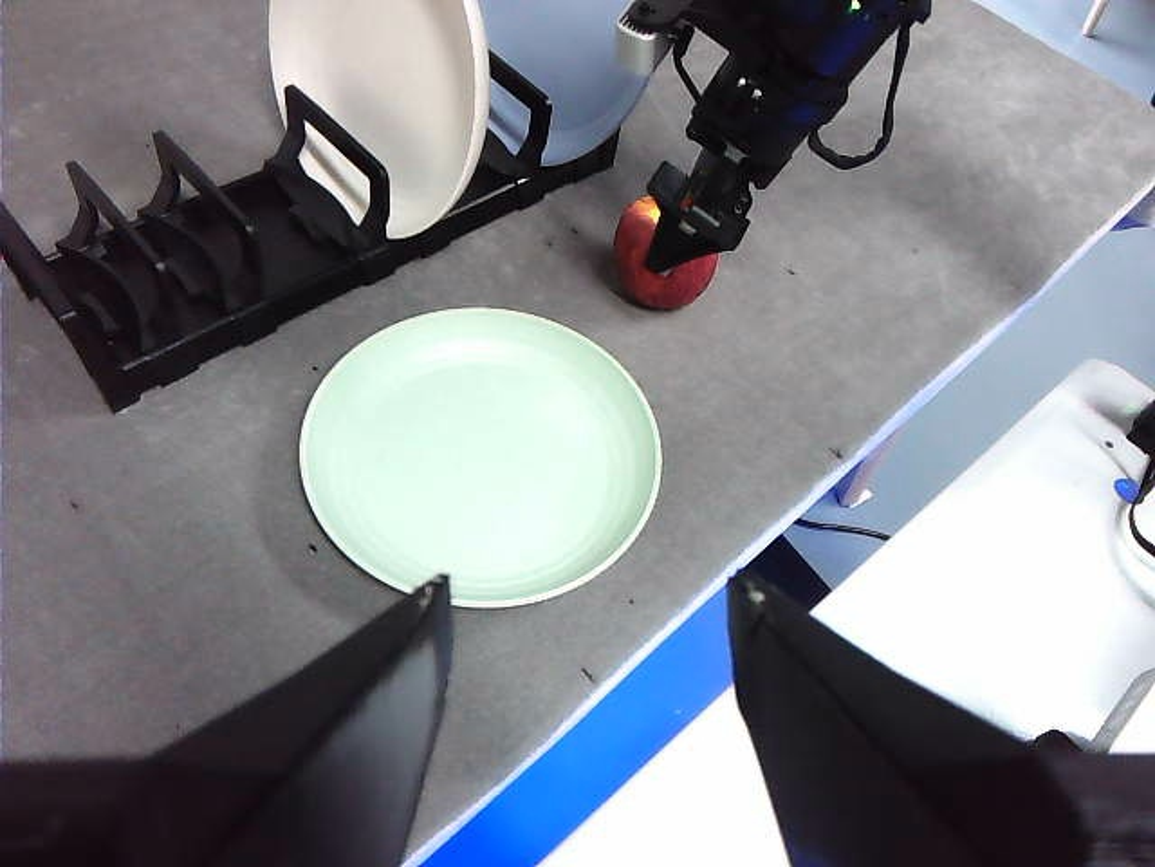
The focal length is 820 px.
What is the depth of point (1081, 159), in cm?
74.2
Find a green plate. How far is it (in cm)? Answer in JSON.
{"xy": [480, 450], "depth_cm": 47.7}
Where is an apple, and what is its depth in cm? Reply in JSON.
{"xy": [675, 288], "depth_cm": 55.2}
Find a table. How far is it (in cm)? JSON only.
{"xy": [147, 542], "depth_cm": 42.6}
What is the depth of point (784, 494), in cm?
49.8
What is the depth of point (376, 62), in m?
0.522
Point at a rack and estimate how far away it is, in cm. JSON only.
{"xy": [199, 271], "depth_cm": 50.8}
